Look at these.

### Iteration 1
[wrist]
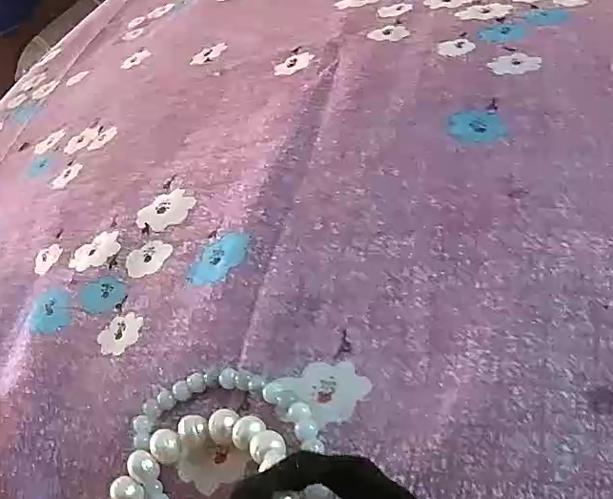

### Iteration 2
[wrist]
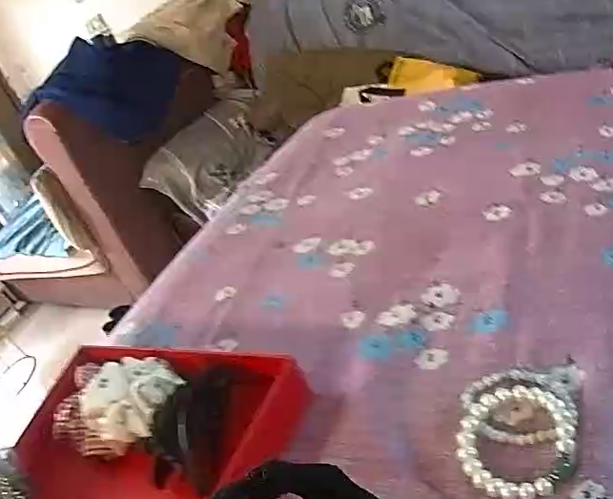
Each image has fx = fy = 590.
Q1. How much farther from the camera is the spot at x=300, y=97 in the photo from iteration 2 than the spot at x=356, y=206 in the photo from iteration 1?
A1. 1.683 metres

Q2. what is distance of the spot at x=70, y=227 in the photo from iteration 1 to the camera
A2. 0.270 metres

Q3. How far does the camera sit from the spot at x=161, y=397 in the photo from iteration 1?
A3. 0.174 metres

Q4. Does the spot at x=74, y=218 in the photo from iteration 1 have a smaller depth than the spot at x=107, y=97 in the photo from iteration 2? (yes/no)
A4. yes

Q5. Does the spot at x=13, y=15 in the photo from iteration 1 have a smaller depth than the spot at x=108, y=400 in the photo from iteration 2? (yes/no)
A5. no

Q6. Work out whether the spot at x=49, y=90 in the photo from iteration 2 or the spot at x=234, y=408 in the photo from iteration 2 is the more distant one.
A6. the spot at x=49, y=90 in the photo from iteration 2

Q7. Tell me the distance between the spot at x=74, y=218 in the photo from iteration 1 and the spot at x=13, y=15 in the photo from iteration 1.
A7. 1.652 metres

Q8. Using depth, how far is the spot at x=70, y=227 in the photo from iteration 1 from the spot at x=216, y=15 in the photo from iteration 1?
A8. 0.206 metres

